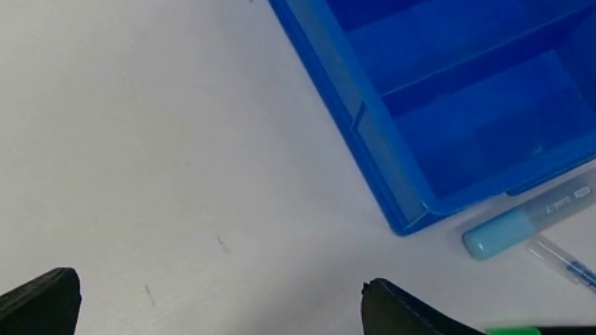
left or right of the jaws: the blue tray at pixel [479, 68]
Reply in plain English. That's right.
If the gripper were to line up with the blue pen at pixel [540, 247], would it shift left or right? Reply in plain English. Right!
How far is the blue pen at pixel [540, 247] beyond where the jaws currently end, along the gripper axis? No need to be exact. Reply in plain English. 0.15 meters along the approach axis.
